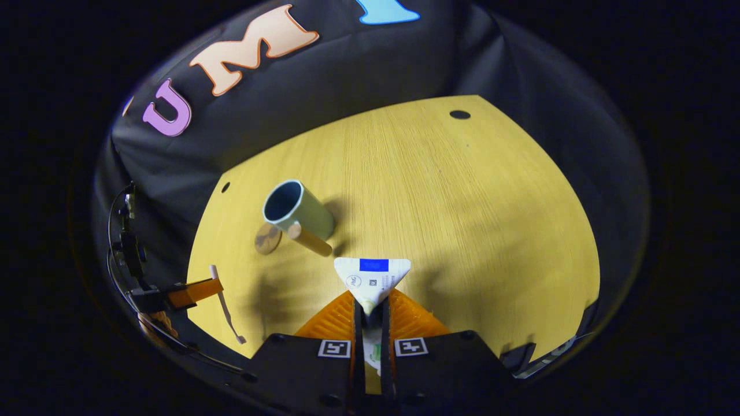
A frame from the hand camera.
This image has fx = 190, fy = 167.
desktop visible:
YES
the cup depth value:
23.0 cm
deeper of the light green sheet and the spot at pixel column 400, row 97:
no light green sheet in view
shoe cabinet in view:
NO
